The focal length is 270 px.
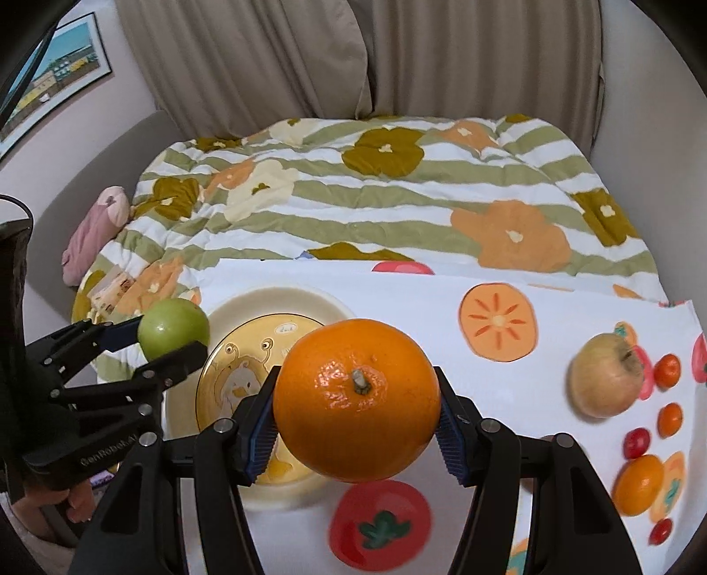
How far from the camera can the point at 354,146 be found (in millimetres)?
787

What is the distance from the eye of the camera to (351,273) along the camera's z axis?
0.963ft

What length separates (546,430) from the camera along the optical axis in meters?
0.163

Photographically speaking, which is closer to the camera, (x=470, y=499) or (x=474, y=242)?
(x=470, y=499)

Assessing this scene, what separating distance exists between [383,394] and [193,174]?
114.4cm

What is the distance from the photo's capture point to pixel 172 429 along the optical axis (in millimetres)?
181

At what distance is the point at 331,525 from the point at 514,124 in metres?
1.142

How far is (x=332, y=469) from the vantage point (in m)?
0.077

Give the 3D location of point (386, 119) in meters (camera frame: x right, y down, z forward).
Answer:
(0.132, -0.736, 0.908)

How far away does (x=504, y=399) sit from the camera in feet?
0.616

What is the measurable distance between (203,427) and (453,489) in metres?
0.220

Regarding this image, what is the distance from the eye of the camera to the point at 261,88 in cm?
87.6

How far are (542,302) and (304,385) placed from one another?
254mm

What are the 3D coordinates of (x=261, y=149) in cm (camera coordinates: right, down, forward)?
(-38.7, -64.1, 96.4)

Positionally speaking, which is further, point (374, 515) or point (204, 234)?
point (204, 234)

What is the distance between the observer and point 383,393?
3.10 inches

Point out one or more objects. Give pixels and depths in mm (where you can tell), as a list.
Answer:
- pale apple [603, 376]
- striped floral quilt [398, 199]: 617 mm
- fruit-print cloth [442, 319]: 239 mm

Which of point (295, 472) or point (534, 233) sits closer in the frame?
point (295, 472)
